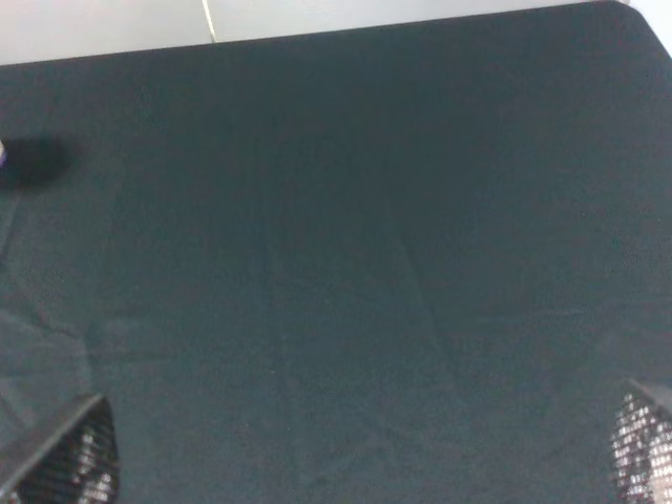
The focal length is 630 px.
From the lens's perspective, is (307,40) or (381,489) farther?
(307,40)

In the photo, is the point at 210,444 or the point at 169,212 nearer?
the point at 210,444

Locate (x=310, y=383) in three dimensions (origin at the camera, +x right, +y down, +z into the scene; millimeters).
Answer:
(-14, 80, 397)

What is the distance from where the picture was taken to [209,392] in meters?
0.398

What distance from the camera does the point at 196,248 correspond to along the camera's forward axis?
1.589 ft

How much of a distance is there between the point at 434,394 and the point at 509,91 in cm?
33.2

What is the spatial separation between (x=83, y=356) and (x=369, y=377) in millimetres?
190

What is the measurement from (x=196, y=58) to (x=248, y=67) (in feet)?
0.194

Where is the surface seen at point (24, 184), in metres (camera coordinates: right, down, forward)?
(-0.263, -0.061, 0.545)

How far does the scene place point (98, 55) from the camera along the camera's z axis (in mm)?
674

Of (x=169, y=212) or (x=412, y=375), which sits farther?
(x=169, y=212)

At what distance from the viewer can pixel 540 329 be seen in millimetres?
414

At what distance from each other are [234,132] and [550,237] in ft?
0.953

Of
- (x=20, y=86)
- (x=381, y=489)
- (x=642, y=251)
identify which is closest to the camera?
(x=381, y=489)

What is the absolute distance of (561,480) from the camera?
347 millimetres

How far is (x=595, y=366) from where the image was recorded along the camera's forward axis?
0.393m

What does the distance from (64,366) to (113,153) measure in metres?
0.222

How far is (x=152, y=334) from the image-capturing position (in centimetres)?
43.1

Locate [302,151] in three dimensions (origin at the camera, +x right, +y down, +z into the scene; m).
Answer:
(-0.026, -0.092, 0.556)

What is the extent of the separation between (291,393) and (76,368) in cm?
14.4

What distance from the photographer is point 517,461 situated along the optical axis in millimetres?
355

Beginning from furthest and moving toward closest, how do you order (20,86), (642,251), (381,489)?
(20,86) → (642,251) → (381,489)

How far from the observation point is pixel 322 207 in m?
0.507
